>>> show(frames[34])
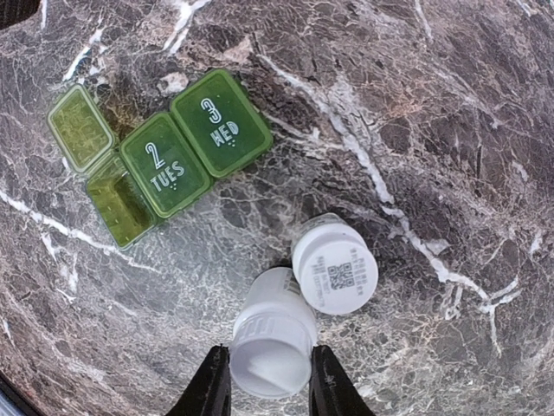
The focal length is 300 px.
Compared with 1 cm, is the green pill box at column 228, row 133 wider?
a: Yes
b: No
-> a
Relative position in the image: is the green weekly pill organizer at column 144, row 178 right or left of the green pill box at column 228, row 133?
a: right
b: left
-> b
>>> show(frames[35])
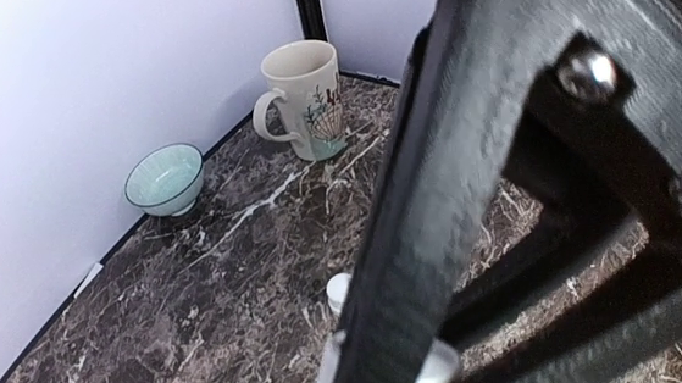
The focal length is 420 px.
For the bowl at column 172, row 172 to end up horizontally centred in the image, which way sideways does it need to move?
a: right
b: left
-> a
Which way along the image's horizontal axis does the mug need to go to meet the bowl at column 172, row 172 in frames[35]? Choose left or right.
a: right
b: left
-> b
